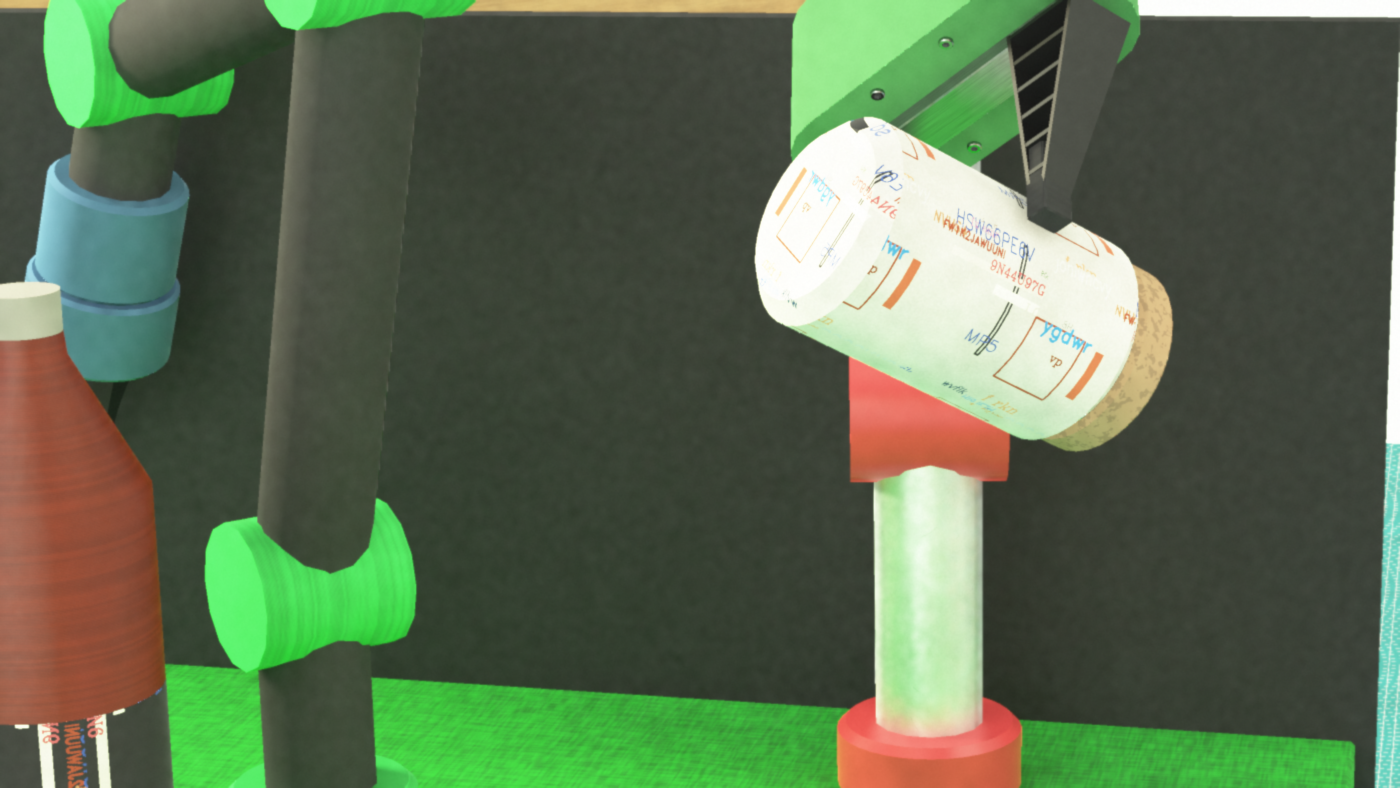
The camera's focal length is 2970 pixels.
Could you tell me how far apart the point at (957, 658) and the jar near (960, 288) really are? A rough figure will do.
53 centimeters.
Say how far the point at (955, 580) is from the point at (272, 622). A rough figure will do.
32 centimeters.
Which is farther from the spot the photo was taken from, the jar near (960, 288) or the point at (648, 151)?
The point at (648, 151).
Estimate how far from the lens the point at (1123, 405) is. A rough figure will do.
94 centimeters.
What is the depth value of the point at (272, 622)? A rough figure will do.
130 centimeters.
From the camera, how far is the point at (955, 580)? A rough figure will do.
139 centimeters.
